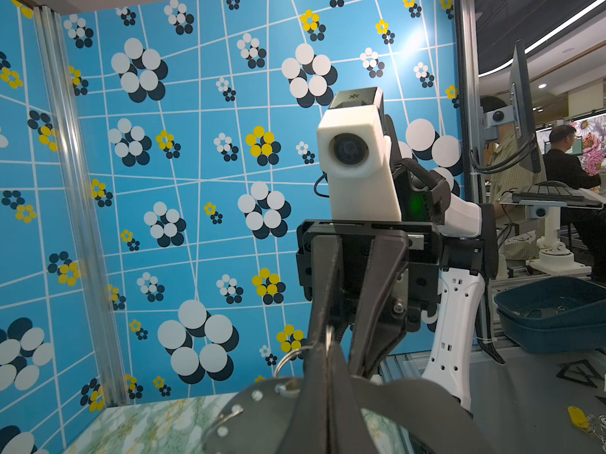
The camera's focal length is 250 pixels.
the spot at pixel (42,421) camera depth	24.2 inches
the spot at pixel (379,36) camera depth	23.3 inches
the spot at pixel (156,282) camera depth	28.7 inches
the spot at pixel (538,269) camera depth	38.8 inches
